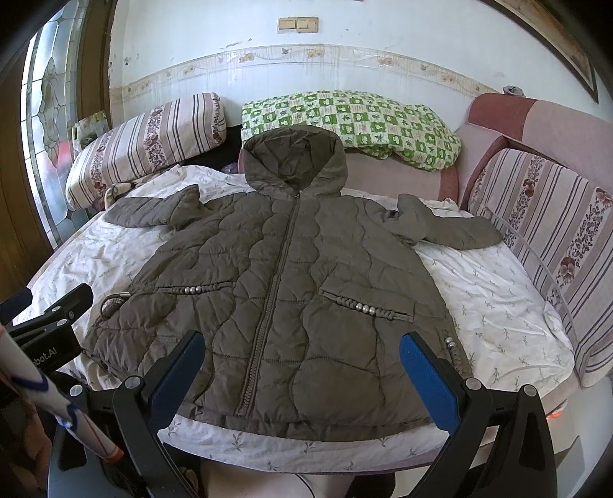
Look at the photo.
Of the olive quilted hooded jacket at pixel (283, 283) and the green checked pillow at pixel (353, 122), nearest the camera position is the olive quilted hooded jacket.
Seen from the camera, the surface at (331, 100) lies at a depth of 24.3 inches.
The depth at the surface at (154, 197) is 25.6 inches.
The surface at (367, 123) sits deeper in the scene than the surface at (267, 245), by 6.1 inches.
The camera is separated from the surface at (361, 186) by 29.6 inches.
The estimated depth of the surface at (340, 117) from the camera is 23.9 inches.
The olive quilted hooded jacket at pixel (283, 283) and the surface at (154, 197) sit about 23.9 inches from each other.
